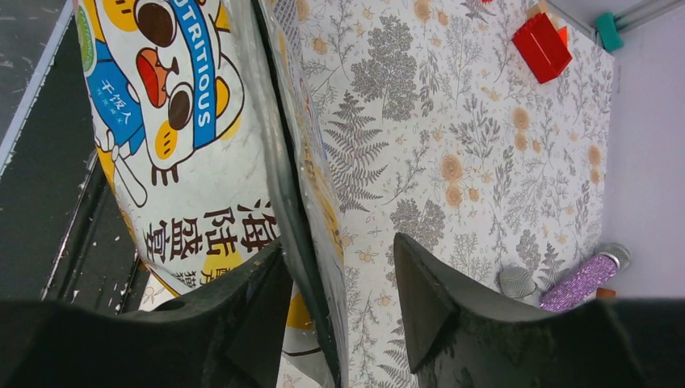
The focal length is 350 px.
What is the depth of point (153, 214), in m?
0.208
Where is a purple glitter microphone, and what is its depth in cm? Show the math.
Pixel: (610, 262)
Opposite edges: (578, 270), (593, 291)
Apparent span = √((593 − 578)² + (291 − 270)²) = 26 px
Physical span ≈ 4.0 cm
Depth = focal length × physical span ÷ apparent span = 350 × 4.0 ÷ 26 = 53.8 cm
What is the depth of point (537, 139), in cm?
59.7
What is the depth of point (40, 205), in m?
0.308
